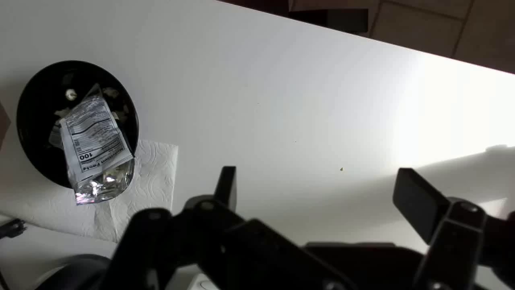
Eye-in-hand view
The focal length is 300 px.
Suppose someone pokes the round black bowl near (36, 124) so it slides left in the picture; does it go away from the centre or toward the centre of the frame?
Away from the centre
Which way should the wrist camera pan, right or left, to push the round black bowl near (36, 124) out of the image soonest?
Right
